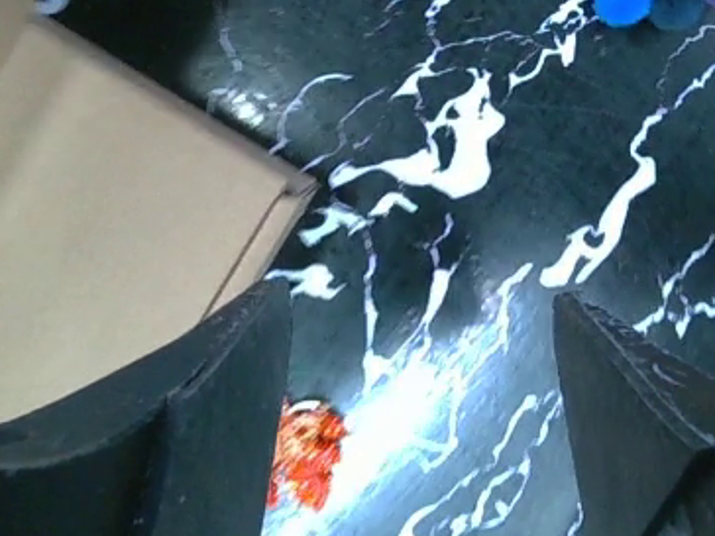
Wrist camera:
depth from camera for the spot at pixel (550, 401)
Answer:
The image puts the spot at pixel (550, 401) at a depth of 24.9 centimeters.
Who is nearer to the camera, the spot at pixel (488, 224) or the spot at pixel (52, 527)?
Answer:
Of the two, the spot at pixel (488, 224) and the spot at pixel (52, 527), the one nearest the camera is the spot at pixel (52, 527).
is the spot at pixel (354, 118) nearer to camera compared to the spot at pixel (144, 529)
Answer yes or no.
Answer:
No
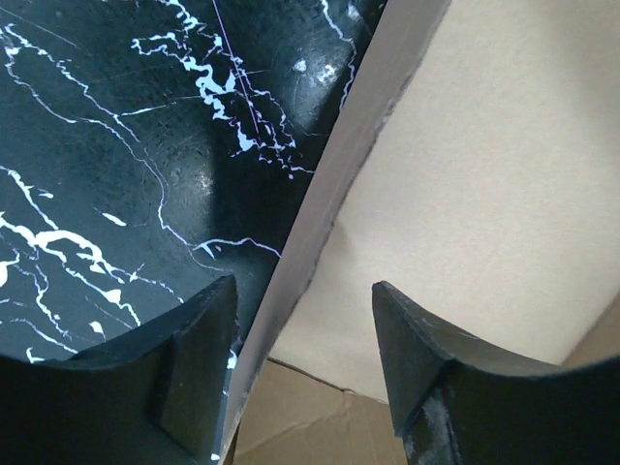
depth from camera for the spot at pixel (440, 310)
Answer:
The image puts the spot at pixel (440, 310) at a depth of 19.7 centimeters.
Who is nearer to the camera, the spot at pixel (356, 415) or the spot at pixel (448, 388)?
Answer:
Of the two, the spot at pixel (356, 415) and the spot at pixel (448, 388), the one nearest the camera is the spot at pixel (448, 388).
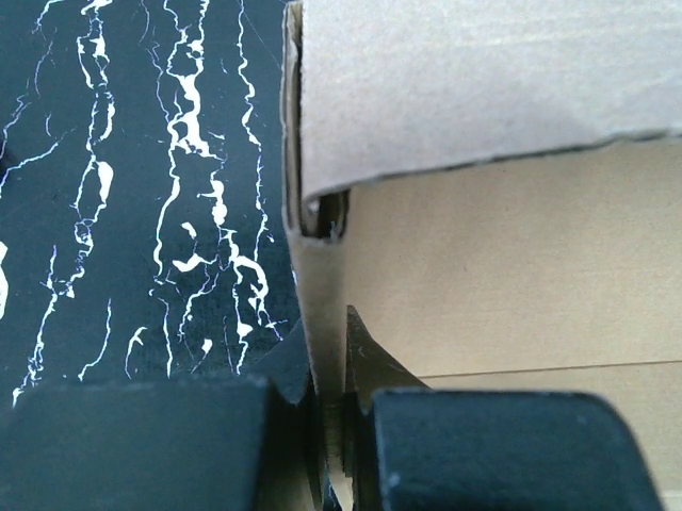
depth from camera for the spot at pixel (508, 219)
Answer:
The image puts the spot at pixel (508, 219) at a depth of 15.5 centimeters.
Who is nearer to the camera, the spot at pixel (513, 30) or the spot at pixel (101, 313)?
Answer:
Of the two, the spot at pixel (513, 30) and the spot at pixel (101, 313), the one nearest the camera is the spot at pixel (513, 30).
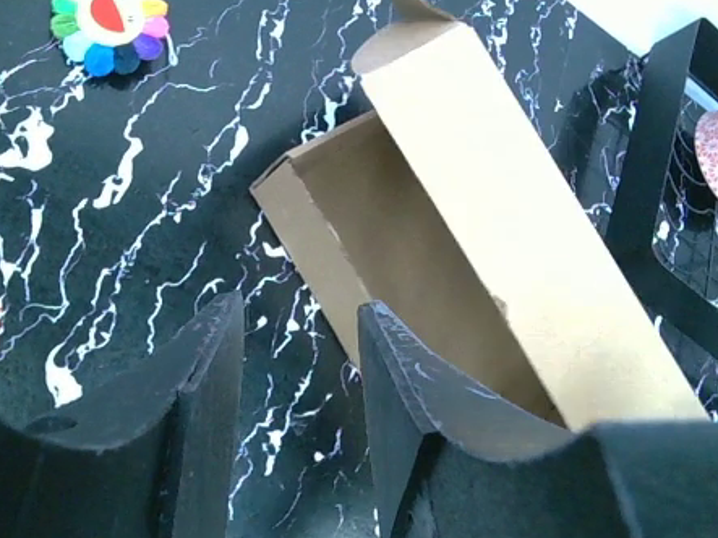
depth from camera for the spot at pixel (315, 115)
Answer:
The image puts the spot at pixel (315, 115) at a depth of 45.4 centimeters.
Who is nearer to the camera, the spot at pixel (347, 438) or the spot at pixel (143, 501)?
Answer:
Of the two, the spot at pixel (347, 438) and the spot at pixel (143, 501), the one nearest the camera is the spot at pixel (143, 501).
